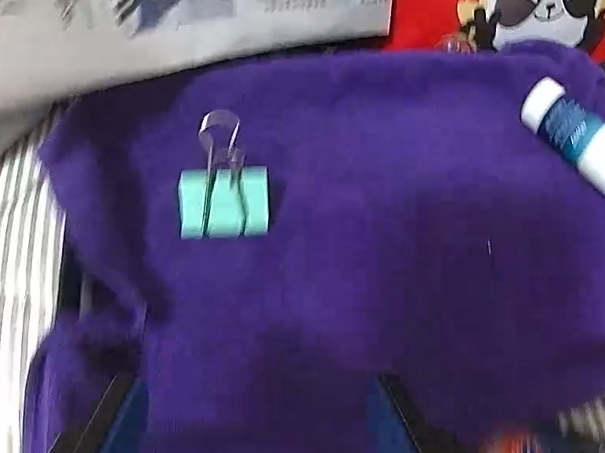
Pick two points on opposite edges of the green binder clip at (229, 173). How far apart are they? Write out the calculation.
Physical span ≈ 4.1 cm
Edges: (180, 176), (265, 171)
Span in pixels = √((265 − 180)² + (176 − 171)²) = 85 px
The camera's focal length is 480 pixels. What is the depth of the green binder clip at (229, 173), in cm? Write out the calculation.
Distance = focal length × physical span / span in pixels = 480 × 4.1 / 85 = 23.2 cm
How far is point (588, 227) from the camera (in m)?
0.227
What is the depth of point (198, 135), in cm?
25.7
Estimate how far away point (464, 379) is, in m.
0.188
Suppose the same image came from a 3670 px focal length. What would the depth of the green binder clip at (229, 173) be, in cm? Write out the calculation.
Distance = focal length × physical span / span in pixels = 3670 × 4.1 / 85 = 177.0 cm
